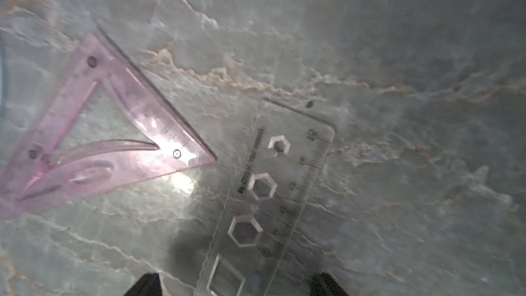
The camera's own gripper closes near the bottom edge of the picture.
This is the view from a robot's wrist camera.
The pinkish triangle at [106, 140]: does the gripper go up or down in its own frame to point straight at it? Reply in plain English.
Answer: In the gripper's own frame, pointing straight at the pinkish triangle at [106, 140] requires the gripper to move up.
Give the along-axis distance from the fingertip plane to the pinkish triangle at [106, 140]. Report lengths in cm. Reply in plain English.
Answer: The remaining forward travel before the fingers are even with the pinkish triangle at [106, 140] is 3.0 cm.
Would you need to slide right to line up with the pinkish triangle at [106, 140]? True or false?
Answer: False.
